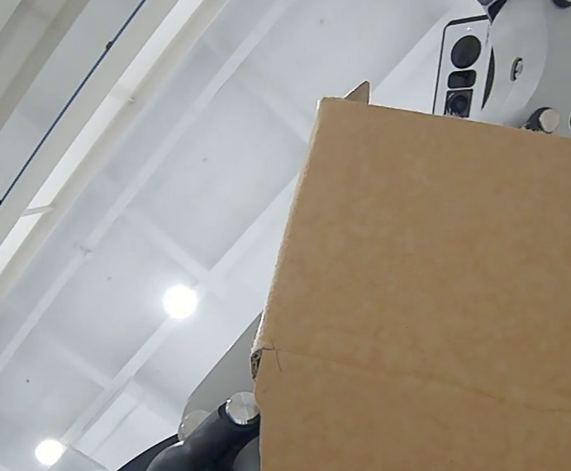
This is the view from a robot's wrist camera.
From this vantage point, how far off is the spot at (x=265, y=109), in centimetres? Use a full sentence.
Relative to the camera, the spot at (x=265, y=109) sits at a depth of 299.8 cm.
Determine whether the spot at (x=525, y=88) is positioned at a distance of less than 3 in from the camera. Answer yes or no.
No.
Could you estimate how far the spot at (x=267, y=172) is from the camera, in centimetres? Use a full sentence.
Seen from the camera, the spot at (x=267, y=172) lies at a depth of 306.4 cm.
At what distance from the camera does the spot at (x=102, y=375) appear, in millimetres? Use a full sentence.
Along the camera's viewing axis, the spot at (x=102, y=375) is 3266 mm out.
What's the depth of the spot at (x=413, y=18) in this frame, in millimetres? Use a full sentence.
The camera is separated from the spot at (x=413, y=18) by 2945 mm.
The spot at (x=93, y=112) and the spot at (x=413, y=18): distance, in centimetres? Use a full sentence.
The real-world distance between the spot at (x=93, y=112) and the spot at (x=413, y=18) is approximately 222.8 cm.
